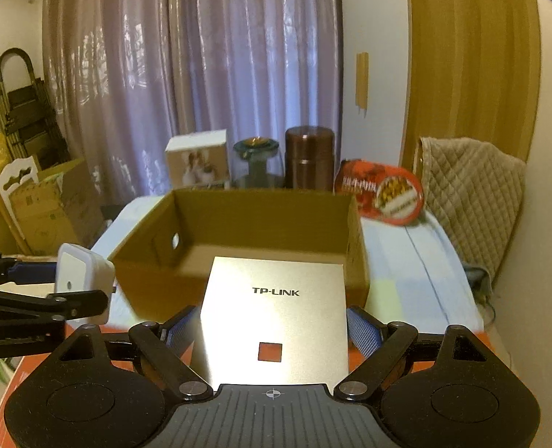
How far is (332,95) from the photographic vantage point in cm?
128.6

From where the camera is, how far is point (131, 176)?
5.206 feet

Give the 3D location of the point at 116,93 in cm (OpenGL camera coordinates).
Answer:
(-92.6, 78.7, -127.3)

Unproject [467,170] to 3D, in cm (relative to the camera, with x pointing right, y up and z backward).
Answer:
(50.0, 14.9, -57.8)

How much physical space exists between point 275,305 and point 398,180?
0.512 m

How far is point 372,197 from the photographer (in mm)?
586

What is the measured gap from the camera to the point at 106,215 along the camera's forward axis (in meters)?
1.550

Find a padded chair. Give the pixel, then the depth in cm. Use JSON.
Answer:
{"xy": [471, 185], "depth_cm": 59.3}

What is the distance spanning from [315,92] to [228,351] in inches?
56.88

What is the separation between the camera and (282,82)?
125.0cm

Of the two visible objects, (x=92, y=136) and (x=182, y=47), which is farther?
(x=92, y=136)

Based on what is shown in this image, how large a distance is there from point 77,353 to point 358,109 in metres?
1.140

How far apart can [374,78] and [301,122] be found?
62.6cm

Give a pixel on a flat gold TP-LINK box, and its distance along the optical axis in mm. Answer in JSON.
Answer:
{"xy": [277, 313], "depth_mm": 130}

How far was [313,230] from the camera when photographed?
0.480 meters

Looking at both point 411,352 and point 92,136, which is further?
point 92,136

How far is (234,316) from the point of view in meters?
0.128

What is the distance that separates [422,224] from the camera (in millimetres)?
573

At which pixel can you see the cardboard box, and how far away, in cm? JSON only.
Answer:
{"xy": [255, 225], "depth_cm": 49.5}

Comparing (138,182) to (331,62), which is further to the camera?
(138,182)
